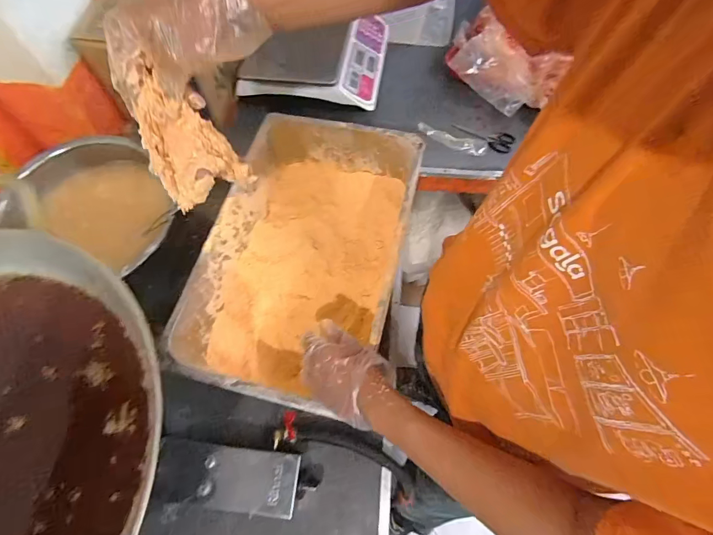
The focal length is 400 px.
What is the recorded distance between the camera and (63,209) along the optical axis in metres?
0.725

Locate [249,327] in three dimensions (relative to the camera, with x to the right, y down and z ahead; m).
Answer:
(-0.201, 0.112, 0.743)

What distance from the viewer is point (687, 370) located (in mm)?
208

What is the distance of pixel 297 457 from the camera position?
604 millimetres

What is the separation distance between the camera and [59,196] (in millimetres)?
744

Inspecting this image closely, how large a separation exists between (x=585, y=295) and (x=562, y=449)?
158 mm

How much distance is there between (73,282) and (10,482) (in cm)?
23.8

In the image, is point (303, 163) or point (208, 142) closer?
point (208, 142)

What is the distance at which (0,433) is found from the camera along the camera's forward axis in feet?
1.524

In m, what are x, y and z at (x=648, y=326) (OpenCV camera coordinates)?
(0.166, 0.034, 0.226)

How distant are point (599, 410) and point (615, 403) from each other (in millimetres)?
22

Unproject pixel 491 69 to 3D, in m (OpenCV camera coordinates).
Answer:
(0.325, -0.477, 0.956)

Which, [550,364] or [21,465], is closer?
[550,364]

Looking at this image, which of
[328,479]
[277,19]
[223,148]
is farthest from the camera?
[328,479]

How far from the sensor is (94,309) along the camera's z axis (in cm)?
53.1

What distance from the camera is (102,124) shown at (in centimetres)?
90.6

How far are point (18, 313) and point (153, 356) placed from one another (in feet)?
0.700

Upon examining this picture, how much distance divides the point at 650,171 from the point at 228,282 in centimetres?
67.0

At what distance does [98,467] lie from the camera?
1.455 ft

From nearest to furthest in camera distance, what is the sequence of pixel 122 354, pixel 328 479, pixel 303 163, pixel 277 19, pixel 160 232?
pixel 277 19, pixel 122 354, pixel 328 479, pixel 160 232, pixel 303 163

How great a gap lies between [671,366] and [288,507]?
1.772 feet

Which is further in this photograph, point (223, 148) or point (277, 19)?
point (223, 148)

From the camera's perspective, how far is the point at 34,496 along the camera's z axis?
0.431 meters
